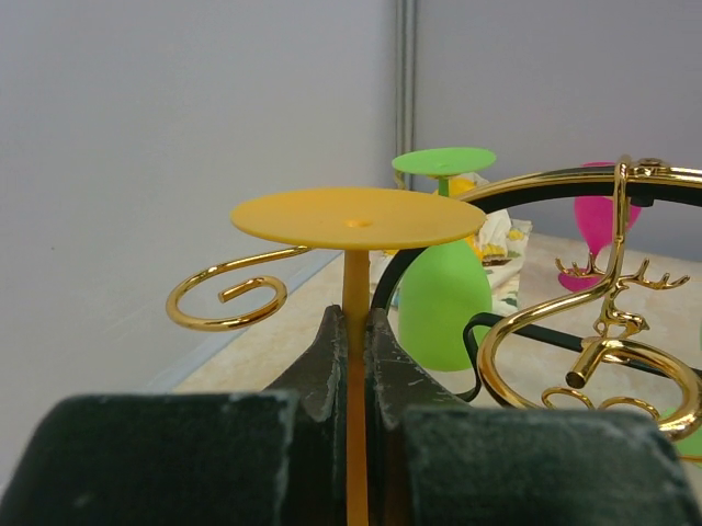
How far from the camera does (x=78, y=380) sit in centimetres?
41.1

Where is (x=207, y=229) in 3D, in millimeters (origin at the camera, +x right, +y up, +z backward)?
(-177, 41, -508)

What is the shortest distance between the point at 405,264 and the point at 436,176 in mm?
79

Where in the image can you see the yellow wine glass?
[355, 217]

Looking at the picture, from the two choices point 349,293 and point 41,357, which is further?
point 41,357

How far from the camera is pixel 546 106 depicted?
0.716 meters

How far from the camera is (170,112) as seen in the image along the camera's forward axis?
0.433 metres

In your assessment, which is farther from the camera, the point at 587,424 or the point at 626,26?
the point at 626,26

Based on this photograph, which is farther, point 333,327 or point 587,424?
point 333,327

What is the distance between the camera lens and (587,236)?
0.573 metres

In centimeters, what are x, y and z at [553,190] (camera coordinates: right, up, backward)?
(8.4, 3.1, -18.1)

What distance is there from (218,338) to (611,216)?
0.519 metres

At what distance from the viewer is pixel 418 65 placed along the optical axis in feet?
2.603

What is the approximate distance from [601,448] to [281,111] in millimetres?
592

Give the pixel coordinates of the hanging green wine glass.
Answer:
[442, 308]

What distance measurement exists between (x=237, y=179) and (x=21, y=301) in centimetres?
25.9

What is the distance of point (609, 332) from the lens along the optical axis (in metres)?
0.206

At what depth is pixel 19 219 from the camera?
34.1 centimetres

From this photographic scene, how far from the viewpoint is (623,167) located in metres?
0.161
